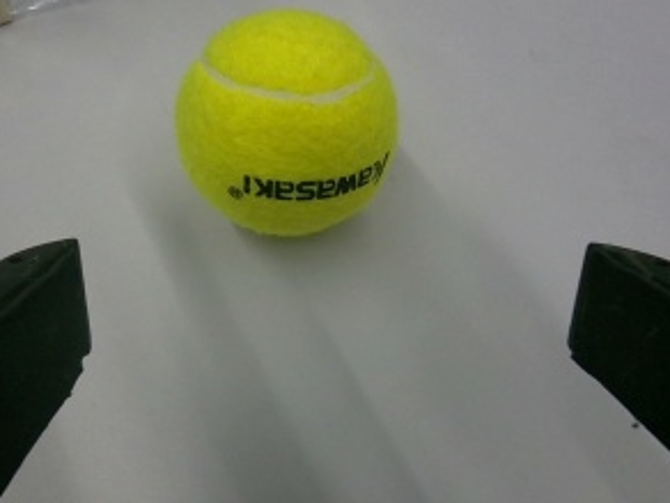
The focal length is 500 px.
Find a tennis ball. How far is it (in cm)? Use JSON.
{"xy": [285, 104], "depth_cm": 12.1}
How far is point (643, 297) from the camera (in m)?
0.07
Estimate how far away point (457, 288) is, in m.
0.17
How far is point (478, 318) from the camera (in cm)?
16.1
